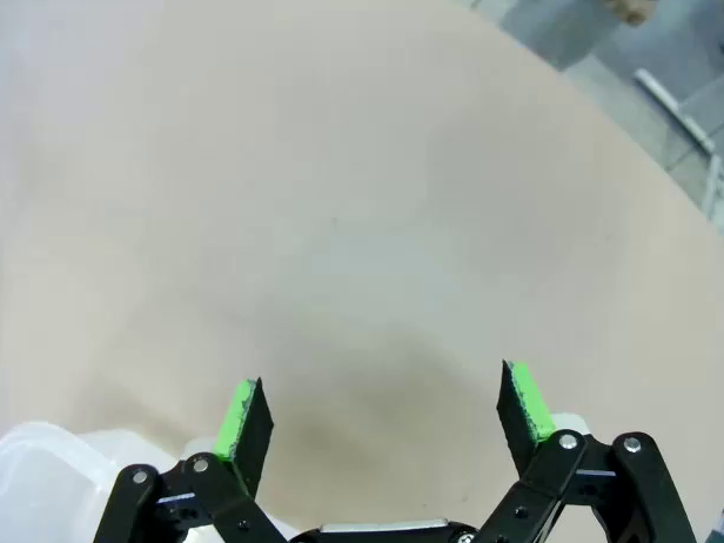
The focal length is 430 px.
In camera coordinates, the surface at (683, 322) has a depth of 27.4cm.
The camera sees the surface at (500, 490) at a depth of 24.2cm.
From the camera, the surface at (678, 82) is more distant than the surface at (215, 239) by 105.0cm.
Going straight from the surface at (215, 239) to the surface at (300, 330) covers 7.4cm.
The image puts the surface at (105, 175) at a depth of 24.0cm.
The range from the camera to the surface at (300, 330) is 24.2cm.
